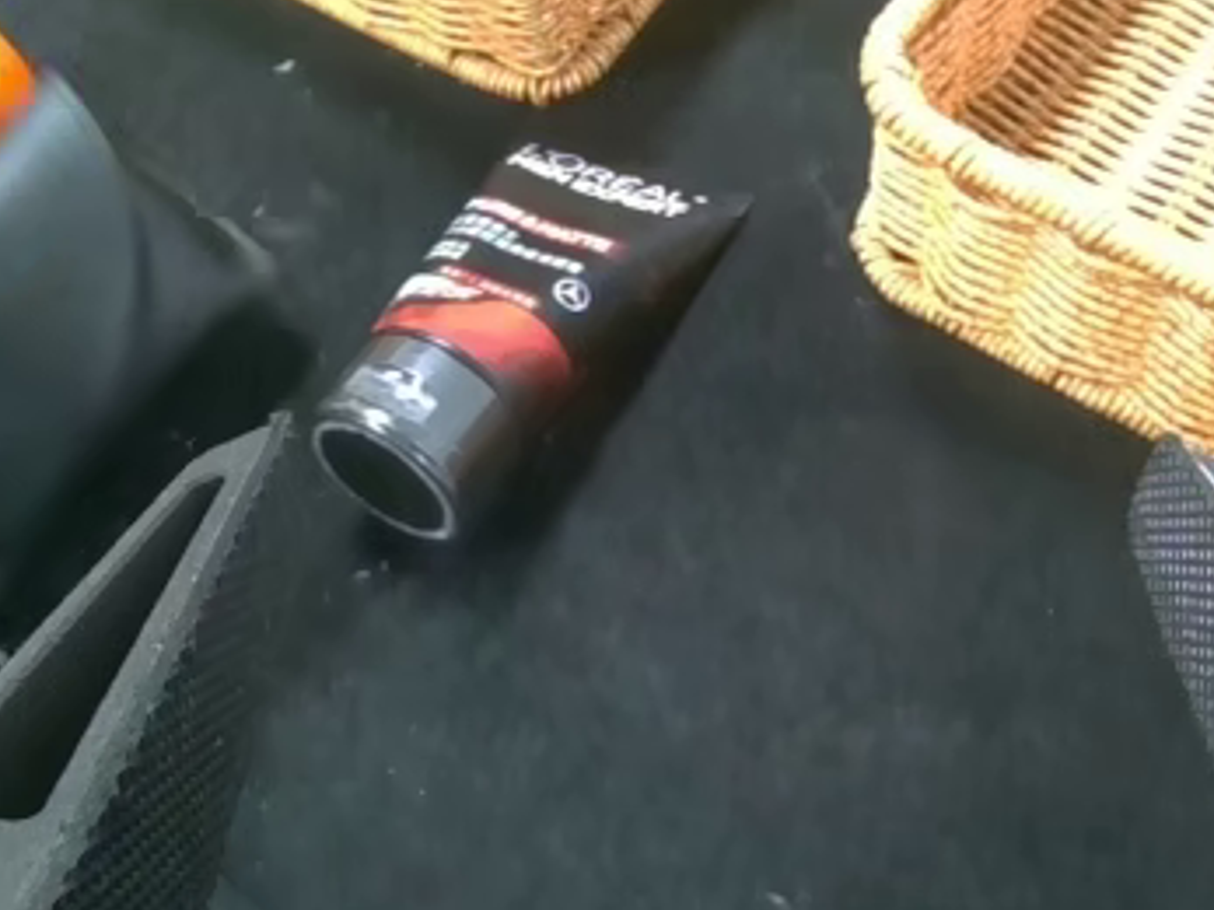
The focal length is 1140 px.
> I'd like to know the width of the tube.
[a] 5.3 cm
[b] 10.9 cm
[a]
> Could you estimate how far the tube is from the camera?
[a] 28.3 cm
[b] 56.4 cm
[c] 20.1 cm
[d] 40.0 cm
[a]
